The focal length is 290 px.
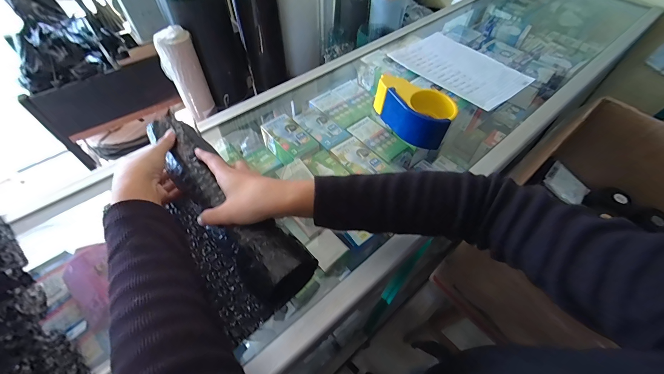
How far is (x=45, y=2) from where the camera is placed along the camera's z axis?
138.8 centimetres

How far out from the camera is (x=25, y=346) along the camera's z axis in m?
0.289

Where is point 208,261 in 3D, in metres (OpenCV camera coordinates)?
(-0.150, 0.090, 0.348)

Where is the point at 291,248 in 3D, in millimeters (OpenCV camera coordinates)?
(-42, 63, 296)

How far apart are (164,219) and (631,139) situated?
2.969 feet

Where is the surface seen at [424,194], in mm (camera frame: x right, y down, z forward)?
(91, 7, 284)

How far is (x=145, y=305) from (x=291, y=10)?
1.403 m

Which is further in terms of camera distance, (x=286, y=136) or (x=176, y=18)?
(x=176, y=18)

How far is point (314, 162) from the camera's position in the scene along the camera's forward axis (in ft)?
1.769

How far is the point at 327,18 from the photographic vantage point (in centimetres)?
172.3

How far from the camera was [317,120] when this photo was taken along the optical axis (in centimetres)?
60.3

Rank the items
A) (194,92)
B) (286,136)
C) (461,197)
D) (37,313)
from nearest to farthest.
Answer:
(461,197) < (37,313) < (286,136) < (194,92)

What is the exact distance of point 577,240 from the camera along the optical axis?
22.4cm

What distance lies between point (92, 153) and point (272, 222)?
177.7 cm

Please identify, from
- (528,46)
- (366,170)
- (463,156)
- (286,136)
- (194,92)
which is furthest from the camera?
(194,92)

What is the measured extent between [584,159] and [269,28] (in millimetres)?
1216

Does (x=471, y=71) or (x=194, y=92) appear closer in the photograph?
(x=471, y=71)

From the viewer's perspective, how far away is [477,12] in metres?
0.971

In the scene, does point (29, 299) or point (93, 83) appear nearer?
point (29, 299)

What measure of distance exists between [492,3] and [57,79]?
1683mm

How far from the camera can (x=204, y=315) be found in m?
0.230

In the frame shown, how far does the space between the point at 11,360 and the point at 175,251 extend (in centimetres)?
20.8

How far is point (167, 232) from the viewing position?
26.5 centimetres
